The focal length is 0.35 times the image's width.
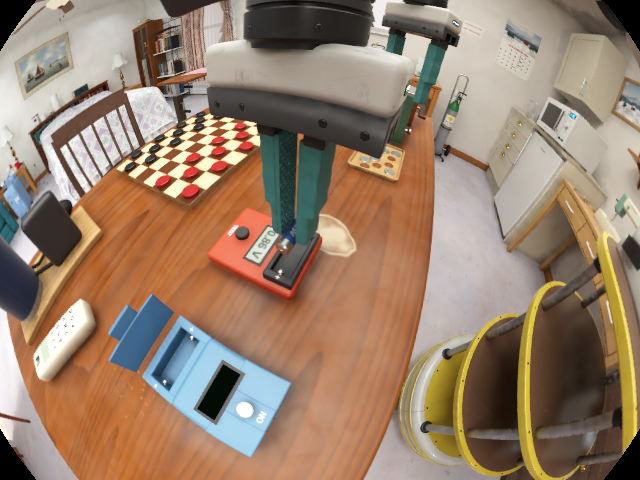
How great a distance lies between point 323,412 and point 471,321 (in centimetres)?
121.6

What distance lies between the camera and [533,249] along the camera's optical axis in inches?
49.94

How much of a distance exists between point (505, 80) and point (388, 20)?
246.8 centimetres

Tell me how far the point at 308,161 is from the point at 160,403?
0.865 feet

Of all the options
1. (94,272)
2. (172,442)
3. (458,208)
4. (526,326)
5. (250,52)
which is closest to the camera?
(250,52)

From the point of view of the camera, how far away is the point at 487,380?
427 mm

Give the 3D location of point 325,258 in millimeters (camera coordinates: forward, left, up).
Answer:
(273, -7, -23)

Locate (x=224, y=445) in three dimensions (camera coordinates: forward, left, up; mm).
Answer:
(132, 89, -191)

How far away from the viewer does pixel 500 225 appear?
1.533 metres

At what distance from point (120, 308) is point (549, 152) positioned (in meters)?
2.132

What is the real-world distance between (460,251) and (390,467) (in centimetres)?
131.5

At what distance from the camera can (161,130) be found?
184.4 cm

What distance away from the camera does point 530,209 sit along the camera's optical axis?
1.108m

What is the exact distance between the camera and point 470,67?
141.2cm

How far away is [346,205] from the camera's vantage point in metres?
0.335

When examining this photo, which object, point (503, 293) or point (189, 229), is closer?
point (189, 229)

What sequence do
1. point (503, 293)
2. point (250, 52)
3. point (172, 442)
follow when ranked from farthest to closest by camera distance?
point (503, 293) > point (172, 442) > point (250, 52)

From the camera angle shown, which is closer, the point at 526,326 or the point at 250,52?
the point at 250,52

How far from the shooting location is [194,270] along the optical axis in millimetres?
243

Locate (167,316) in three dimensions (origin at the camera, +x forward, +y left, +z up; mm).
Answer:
(167, 142, -71)

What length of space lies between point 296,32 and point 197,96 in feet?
13.840

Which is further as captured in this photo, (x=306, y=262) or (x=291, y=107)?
(x=306, y=262)

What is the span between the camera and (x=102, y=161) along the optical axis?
133.6 centimetres
